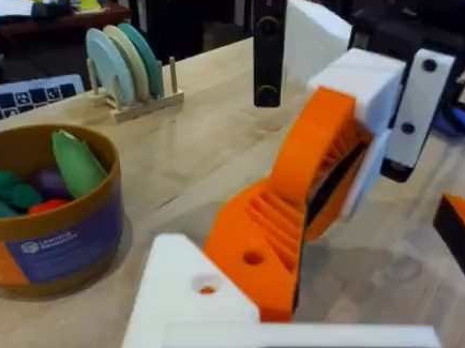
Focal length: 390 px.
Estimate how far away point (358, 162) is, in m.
0.22
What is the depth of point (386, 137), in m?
0.23
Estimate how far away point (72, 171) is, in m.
0.34
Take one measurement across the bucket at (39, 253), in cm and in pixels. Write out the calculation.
Physical size ≈ 15.5 cm
Edges: (12, 128), (46, 294)
Size in the image = √((46 - 12)² + (294 - 128)²) = 169 px
